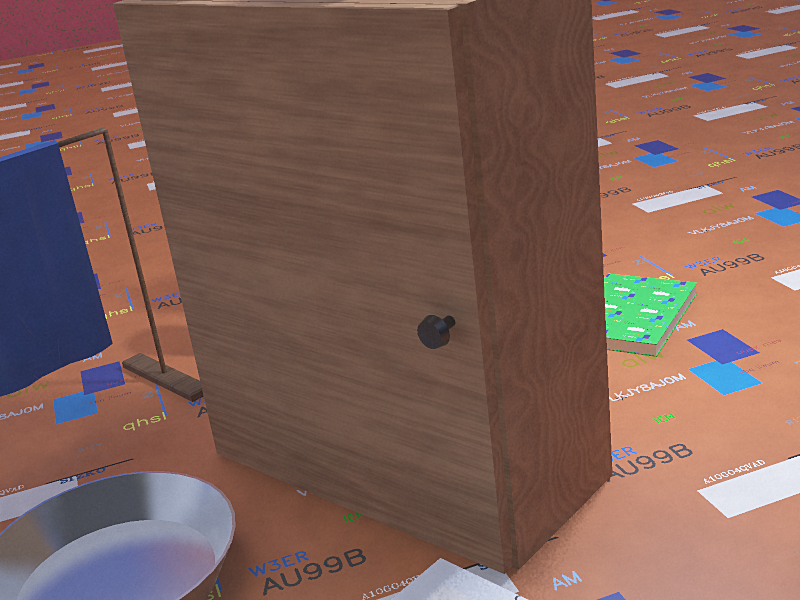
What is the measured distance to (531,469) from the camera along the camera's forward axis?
3.032 feet

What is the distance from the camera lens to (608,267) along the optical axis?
150.3cm

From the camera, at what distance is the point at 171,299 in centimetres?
159.1

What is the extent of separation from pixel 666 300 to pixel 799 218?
367 millimetres

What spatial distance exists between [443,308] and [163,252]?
1029mm

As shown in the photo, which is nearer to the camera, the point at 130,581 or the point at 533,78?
the point at 533,78

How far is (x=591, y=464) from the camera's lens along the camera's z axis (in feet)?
3.318

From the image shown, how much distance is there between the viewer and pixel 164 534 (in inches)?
41.19

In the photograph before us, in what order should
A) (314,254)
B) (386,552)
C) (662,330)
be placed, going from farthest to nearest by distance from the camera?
(662,330) → (386,552) → (314,254)

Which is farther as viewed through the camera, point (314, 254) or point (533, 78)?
point (314, 254)

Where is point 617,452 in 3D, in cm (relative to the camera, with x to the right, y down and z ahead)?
(22.4, 15.7, 108.6)

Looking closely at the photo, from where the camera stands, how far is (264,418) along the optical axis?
1082 millimetres

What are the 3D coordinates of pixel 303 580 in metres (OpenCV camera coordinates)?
(-0.088, 0.256, 0.963)

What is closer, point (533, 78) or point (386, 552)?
point (533, 78)

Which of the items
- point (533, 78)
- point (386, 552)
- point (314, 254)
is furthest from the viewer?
point (386, 552)

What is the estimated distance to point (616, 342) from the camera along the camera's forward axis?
127.6cm

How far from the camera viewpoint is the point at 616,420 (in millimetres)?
1140

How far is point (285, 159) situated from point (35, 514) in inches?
17.57

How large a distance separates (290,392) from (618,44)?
201.2 centimetres

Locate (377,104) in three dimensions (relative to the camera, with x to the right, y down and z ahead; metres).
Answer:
(-0.017, -0.149, 0.805)

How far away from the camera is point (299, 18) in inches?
32.34

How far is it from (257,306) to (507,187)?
310 millimetres

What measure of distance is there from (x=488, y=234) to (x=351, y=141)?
0.135m
